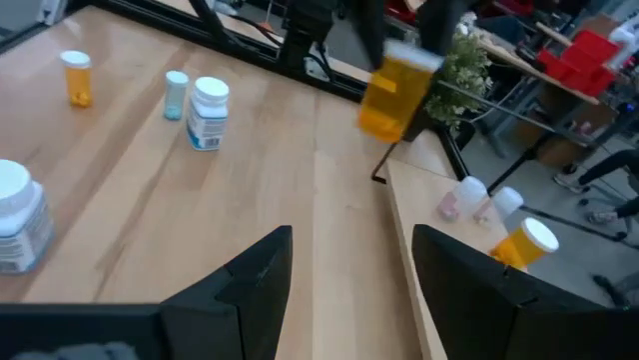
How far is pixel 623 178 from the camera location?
3.197 meters

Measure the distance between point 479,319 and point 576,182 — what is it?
390.8 centimetres

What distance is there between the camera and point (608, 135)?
9.525 feet

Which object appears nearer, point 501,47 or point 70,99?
point 70,99

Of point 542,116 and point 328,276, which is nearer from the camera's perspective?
point 328,276

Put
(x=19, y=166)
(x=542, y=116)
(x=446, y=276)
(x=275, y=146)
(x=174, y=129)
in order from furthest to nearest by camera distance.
(x=542, y=116) > (x=275, y=146) > (x=174, y=129) > (x=19, y=166) > (x=446, y=276)

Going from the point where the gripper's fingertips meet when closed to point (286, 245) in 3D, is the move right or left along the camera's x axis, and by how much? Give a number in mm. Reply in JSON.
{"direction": "left", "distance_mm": 20}

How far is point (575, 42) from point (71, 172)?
3110 mm

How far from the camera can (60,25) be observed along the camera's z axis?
1.585 feet

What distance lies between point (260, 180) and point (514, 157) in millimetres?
3182

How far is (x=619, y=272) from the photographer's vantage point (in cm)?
234.4

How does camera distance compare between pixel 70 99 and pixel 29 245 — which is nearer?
pixel 29 245

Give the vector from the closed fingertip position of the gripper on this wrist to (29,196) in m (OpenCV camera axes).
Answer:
(-0.217, -0.008, 0.116)

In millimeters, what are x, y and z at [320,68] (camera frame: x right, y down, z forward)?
(1, -234, 670)

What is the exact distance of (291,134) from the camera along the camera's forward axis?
0.520 metres

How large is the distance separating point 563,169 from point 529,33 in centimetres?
142.6

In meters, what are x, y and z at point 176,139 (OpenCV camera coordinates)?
(-0.186, -0.054, 0.414)

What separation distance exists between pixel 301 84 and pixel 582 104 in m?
3.114

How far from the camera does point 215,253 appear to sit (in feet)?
1.073

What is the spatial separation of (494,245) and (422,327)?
202 mm

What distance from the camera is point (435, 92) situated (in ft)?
1.740

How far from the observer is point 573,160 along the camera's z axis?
3.147 m

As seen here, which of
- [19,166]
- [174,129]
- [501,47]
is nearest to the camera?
[19,166]

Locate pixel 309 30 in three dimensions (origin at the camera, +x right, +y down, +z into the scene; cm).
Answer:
(-2.2, -27.9, 59.6)

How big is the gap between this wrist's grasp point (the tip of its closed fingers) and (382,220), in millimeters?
363

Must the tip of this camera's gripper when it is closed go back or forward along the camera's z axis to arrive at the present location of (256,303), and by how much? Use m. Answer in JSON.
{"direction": "back", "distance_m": 0.043}

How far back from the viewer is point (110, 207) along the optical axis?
317 mm
